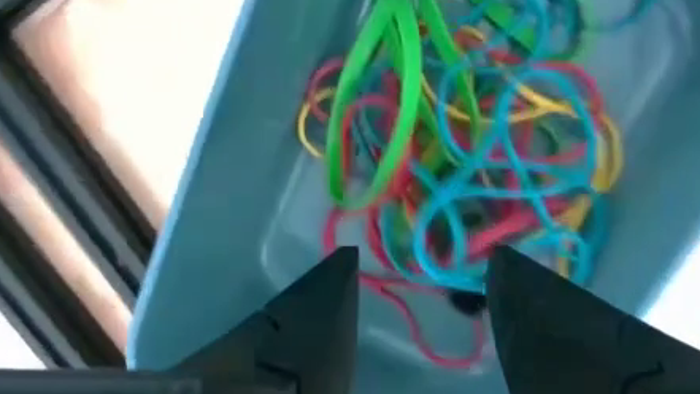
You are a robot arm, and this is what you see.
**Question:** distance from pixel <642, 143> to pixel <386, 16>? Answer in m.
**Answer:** 0.104 m

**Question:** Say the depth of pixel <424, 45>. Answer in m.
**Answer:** 0.173 m

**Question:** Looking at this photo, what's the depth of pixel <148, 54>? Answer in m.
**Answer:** 0.205 m

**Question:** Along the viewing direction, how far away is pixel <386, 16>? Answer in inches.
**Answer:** 6.6 in

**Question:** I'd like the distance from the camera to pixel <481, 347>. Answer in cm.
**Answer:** 22.2 cm

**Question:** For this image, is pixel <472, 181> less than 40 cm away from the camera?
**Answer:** yes

